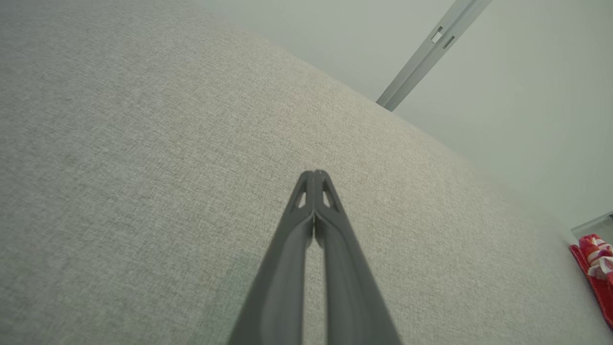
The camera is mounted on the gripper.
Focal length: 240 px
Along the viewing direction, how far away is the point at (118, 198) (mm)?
127
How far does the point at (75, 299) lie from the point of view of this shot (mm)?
98
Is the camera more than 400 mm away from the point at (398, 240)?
No
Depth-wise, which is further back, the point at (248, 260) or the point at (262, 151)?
point at (262, 151)
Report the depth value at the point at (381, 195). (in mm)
225
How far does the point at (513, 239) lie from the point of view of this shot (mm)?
306
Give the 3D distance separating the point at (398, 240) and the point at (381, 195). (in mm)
45
